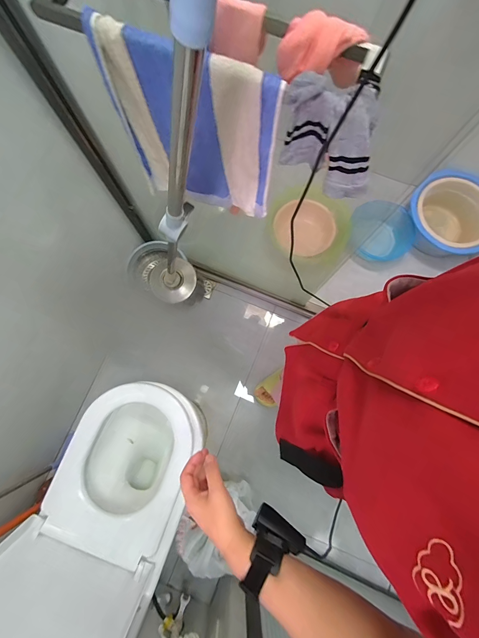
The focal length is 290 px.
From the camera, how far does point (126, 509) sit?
970 millimetres

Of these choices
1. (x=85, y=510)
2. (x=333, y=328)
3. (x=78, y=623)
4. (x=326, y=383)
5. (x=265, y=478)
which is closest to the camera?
(x=326, y=383)

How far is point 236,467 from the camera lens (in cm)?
122.4

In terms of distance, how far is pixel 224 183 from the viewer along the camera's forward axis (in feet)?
1.89

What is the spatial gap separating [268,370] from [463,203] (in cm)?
114.3

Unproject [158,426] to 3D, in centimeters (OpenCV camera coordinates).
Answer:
(-28.8, 38.2, 105.1)

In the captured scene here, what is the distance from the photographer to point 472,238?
1341 mm

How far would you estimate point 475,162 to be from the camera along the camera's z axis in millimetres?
1208

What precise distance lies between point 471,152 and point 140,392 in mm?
1603

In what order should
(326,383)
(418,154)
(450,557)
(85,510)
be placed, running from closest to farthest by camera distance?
(450,557) < (326,383) < (85,510) < (418,154)

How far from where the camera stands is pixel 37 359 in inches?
44.99

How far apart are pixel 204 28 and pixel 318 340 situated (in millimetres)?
379

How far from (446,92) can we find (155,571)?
1.85 metres

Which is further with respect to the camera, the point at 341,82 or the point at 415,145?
the point at 415,145

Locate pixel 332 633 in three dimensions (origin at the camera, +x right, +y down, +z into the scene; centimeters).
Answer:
(9.3, 31.4, 29.9)

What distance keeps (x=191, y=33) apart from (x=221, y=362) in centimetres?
119.7

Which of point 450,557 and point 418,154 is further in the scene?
point 418,154

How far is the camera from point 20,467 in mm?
999

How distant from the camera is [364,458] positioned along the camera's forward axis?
25.0 cm

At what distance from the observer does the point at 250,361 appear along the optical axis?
135.0cm

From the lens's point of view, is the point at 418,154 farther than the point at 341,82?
Yes

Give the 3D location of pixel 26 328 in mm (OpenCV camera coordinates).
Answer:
(-808, 35, 1124)

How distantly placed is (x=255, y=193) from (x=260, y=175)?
49mm
